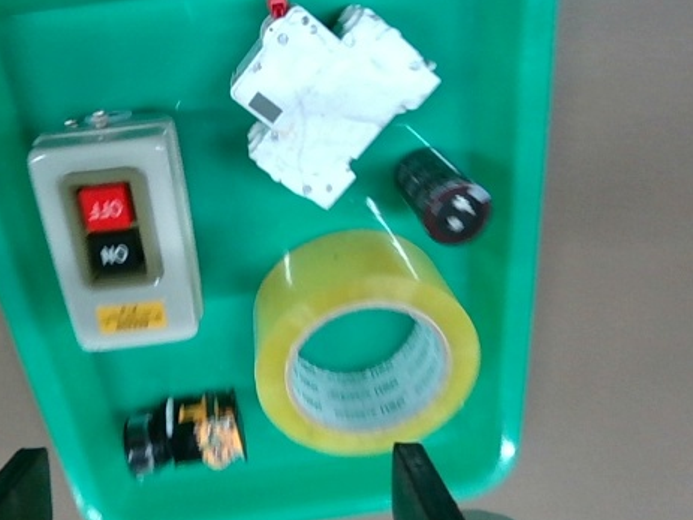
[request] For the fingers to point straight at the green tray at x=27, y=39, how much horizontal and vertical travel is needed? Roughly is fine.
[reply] 9 cm left / 14 cm up
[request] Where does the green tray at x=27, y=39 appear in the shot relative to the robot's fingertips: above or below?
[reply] above
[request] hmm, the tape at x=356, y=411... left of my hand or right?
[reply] right
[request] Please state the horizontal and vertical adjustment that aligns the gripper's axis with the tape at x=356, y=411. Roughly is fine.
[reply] 6 cm right / 5 cm down
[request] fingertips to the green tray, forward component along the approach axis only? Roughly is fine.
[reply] 11 cm
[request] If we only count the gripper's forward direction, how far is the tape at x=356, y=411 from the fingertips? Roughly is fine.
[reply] 15 cm
